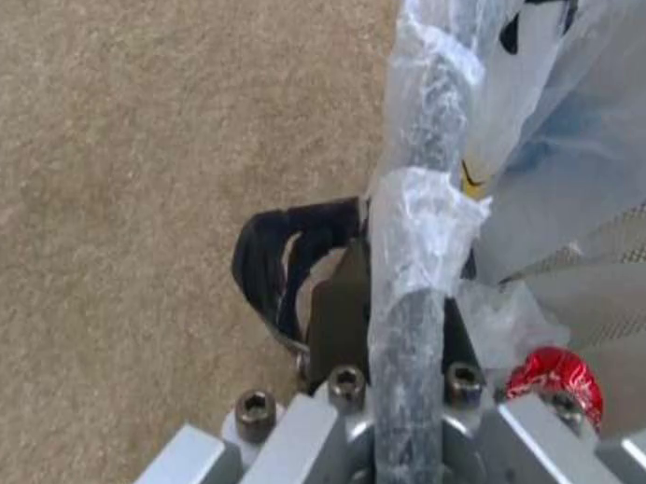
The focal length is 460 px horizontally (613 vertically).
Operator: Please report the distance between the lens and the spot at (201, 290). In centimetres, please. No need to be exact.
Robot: The spot at (201, 290) sits about 31 centimetres away.
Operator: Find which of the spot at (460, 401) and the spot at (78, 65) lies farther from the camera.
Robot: The more distant is the spot at (78, 65).
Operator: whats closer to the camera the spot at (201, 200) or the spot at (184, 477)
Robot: The spot at (184, 477) is closer to the camera.
